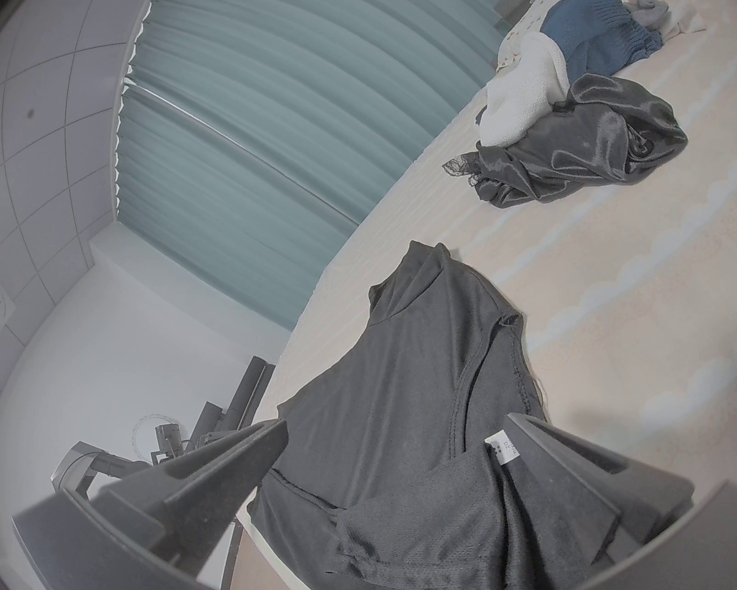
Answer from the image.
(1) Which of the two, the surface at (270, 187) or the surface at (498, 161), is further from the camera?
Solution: The surface at (270, 187).
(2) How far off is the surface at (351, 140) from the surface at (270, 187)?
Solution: About 27.0 inches.
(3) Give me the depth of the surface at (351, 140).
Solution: About 52.4 inches.
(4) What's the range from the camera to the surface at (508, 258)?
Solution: About 7.9 inches.
